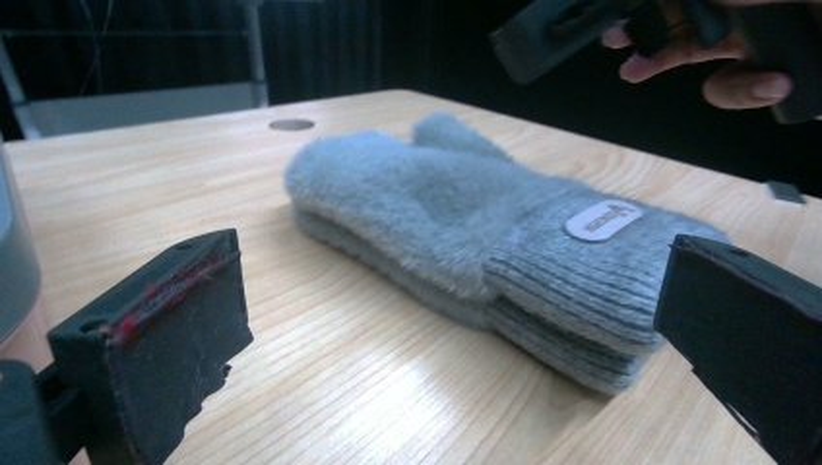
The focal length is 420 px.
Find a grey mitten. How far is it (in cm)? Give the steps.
Position in the image: (466, 223)
Edges: (451, 316), (525, 168)
Span in the image = sqrt((525 - 451)**2 + (316 - 168)**2) = 165 px
Real span ~ 7.5 cm
Distance from the camera = focal length * real span / span in the image = 420 * 7.5 / 165 = 19.1 cm
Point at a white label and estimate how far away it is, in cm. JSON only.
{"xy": [603, 221], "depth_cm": 16.2}
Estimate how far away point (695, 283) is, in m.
0.081
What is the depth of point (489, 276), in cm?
16.6
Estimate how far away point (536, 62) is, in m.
0.155
